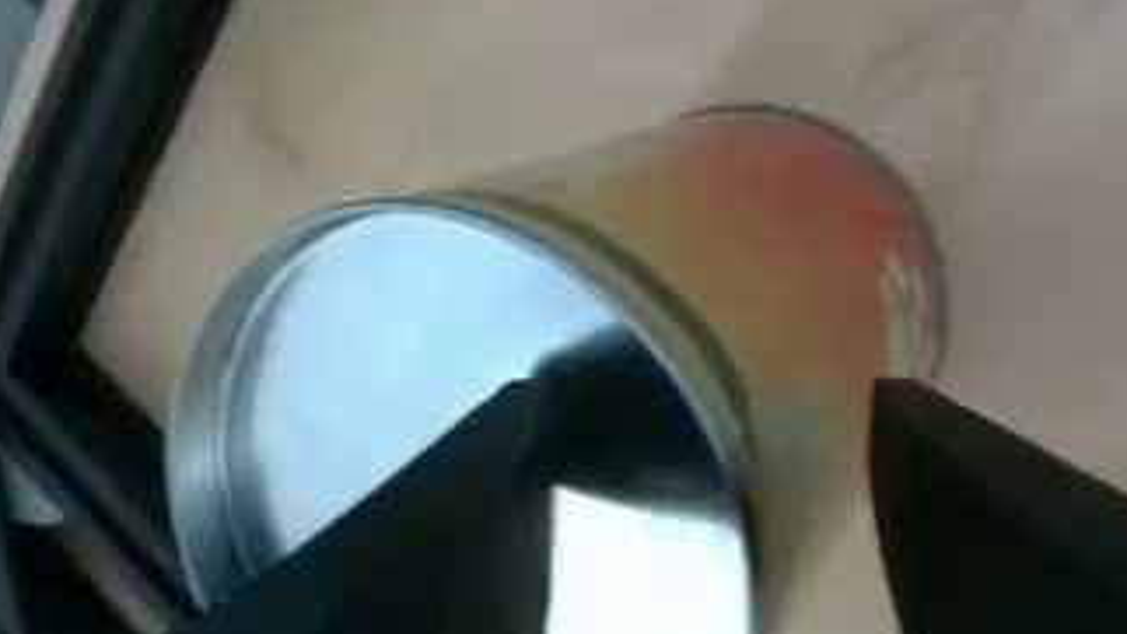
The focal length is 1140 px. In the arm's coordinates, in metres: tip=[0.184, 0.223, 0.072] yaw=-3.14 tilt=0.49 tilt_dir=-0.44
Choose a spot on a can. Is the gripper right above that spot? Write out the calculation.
Can: pixel (642, 618)
Where the gripper would land: (711, 432)
Gap right in the picture ≈ -0.006 m
Gap up in the picture ≈ -0.019 m
Picture right, in the arm's axes = (cos(yaw), sin(yaw)) = (cos(-3.14), sin(-3.14)) = (-1.000, -0.002)
Picture up, in the arm's axes = (-sin(yaw), cos(yaw)) = (0.002, -1.000)
Move = gap right × picture right + gap up × picture up = -0.006 × (-1.000, -0.002) + (-0.019) × (0.002, -1.000) = (0.006, 0.019) m
New position = tip + move = (0.184, 0.223) + (0.006, 0.019) = (0.190, 0.242) m
Distance to move = √(0.006² + 0.019²) = 0.01992 m
Lined up (within 0.02 m)? 0.01992 < 0.02, so yes
